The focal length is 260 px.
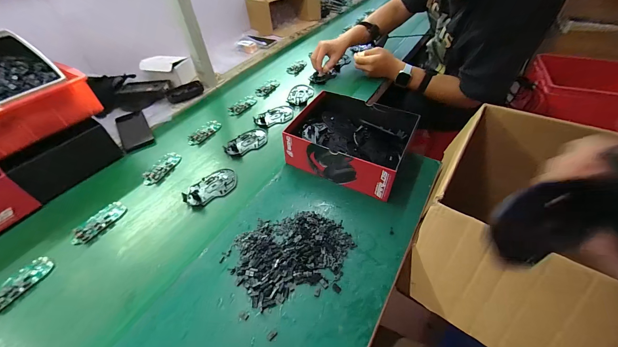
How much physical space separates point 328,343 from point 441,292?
216mm

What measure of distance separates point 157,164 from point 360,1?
142.6cm

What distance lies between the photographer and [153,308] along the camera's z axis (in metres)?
0.40

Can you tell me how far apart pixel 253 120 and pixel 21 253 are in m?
0.53

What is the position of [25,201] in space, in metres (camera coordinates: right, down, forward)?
(-0.562, 0.056, 0.522)

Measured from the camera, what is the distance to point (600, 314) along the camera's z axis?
12.48 inches

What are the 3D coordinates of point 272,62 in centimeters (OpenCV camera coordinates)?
(-13.6, -41.4, 97.9)

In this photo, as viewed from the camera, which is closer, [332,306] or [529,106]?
[332,306]

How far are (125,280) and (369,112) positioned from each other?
573 millimetres

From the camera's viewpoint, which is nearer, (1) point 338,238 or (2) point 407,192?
(1) point 338,238

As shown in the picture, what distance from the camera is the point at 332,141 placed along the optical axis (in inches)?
23.15

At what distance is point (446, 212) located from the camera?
42.9 centimetres

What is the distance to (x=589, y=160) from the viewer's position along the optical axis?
0.717 feet

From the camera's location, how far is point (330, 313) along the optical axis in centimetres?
38.7

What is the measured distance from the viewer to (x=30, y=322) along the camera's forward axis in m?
0.40

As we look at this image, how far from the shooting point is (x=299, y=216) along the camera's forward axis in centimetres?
49.4

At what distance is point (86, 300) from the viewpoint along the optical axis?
41.8cm

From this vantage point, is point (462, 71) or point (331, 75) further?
point (331, 75)

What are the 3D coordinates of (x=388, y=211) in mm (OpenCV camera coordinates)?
(155, 74, 512)

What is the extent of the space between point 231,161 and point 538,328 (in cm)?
62.1

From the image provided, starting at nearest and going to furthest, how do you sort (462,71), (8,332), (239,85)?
(8,332) < (462,71) < (239,85)

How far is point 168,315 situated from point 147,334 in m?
0.03

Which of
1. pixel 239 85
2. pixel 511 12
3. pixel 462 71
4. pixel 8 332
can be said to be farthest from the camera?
pixel 239 85
